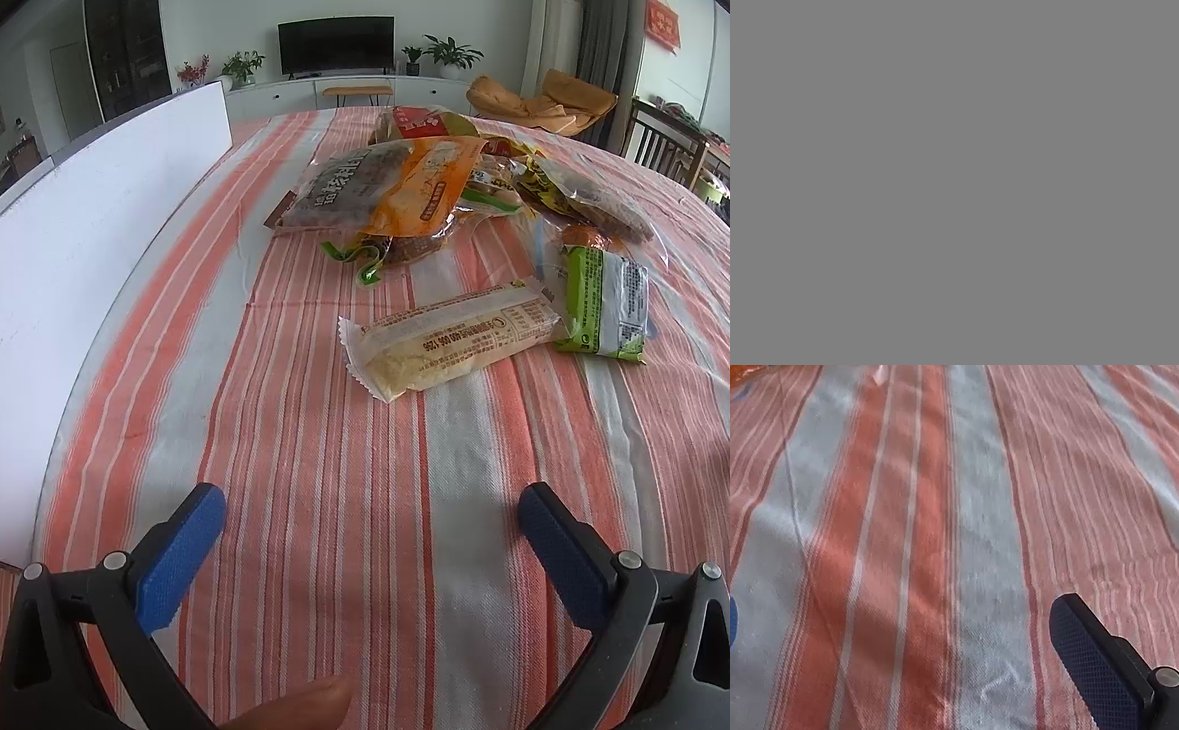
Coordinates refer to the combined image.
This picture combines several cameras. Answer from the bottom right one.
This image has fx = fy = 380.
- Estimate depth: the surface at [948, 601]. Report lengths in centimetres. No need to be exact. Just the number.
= 13
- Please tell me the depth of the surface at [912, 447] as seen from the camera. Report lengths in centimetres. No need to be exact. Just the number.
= 17
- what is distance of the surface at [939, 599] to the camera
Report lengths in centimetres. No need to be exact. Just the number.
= 13
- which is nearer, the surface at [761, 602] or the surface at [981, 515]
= surface at [761, 602]
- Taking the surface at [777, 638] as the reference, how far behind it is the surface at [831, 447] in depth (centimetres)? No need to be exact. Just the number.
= 6
